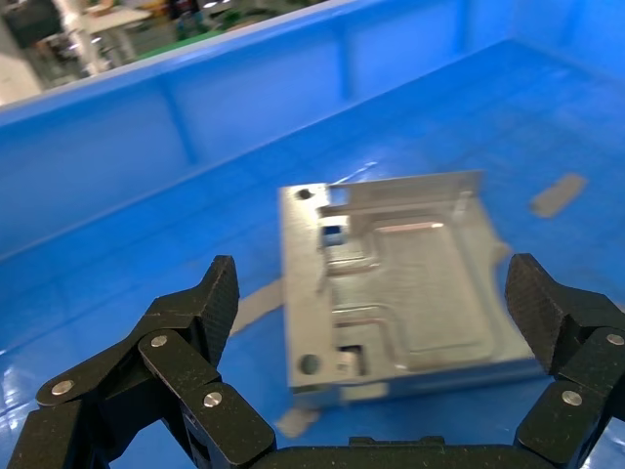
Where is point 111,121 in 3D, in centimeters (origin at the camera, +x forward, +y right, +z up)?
(24.2, -11.0, 6.2)

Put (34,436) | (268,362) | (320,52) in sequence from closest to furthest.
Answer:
(34,436) → (268,362) → (320,52)

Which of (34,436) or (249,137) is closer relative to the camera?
(34,436)

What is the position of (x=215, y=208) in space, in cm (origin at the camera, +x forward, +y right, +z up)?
(27.1, -6.0, 1.6)

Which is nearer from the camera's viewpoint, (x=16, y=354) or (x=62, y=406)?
(x=62, y=406)

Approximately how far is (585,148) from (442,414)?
0.217m

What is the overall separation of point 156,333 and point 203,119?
0.601 ft

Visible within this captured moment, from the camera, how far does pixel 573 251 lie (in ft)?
0.737

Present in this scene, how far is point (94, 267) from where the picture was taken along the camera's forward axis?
9.85 inches

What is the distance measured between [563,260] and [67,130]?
277 mm

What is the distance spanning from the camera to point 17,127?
0.740ft

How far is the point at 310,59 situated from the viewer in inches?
11.03

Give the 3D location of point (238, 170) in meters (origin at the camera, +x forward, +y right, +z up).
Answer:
(0.294, -0.049, 0.043)

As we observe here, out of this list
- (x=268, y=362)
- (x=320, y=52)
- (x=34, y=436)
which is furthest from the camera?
(x=320, y=52)

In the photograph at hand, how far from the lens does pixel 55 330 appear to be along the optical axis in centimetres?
22.6

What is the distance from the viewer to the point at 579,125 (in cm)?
30.0

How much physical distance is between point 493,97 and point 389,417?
0.267m

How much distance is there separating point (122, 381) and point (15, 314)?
175 mm

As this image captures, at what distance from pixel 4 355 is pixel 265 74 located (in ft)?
0.684

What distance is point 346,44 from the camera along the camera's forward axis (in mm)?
288

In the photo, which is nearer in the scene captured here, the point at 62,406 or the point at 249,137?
the point at 62,406

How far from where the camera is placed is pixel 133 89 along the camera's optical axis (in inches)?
9.34

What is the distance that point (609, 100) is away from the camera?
31.6 centimetres
